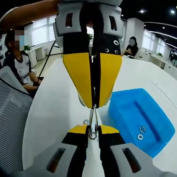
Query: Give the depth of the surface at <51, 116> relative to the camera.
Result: 7.0 in
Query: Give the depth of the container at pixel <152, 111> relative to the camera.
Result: 5.9 in
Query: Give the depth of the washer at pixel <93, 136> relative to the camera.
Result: 5.6 in
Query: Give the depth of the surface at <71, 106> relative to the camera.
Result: 8.2 in
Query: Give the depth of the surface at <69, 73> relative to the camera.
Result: 2.2 in
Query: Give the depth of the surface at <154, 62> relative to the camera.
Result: 83.5 in
